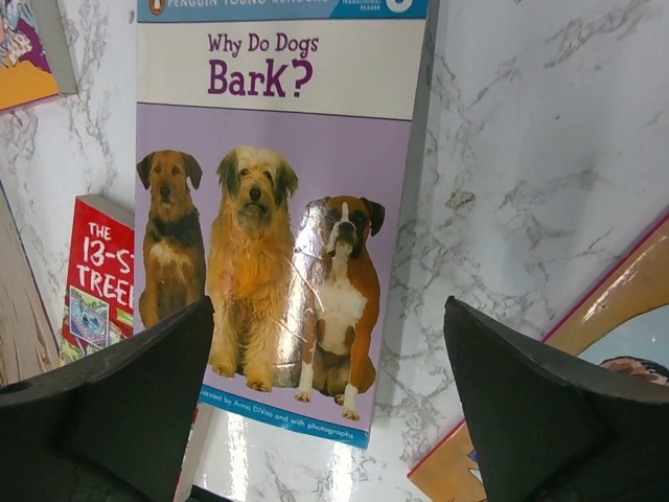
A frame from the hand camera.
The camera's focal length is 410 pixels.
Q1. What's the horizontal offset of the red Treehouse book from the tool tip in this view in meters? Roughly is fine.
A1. I need to move sideways to line up with the red Treehouse book, and the move is 0.15 m left.

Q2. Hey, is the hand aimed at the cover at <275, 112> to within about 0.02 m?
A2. no

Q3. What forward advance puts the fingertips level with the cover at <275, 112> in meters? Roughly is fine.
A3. The forward distance from the fingertips along the gripper's pointing direction to the cover at <275, 112> is 0.10 m.

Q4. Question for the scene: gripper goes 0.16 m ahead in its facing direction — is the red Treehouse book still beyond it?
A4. no

